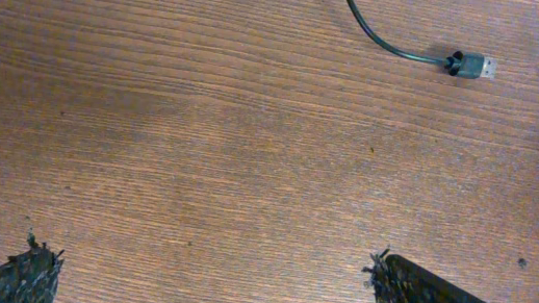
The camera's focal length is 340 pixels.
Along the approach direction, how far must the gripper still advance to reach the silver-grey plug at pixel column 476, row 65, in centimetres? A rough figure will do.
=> 14 cm.
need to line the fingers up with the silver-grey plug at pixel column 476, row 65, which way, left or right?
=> Right.
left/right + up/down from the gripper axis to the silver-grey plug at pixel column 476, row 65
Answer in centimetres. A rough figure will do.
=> 16 cm to the right; 3 cm up.
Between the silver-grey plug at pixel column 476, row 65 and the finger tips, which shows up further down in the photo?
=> The finger tips.
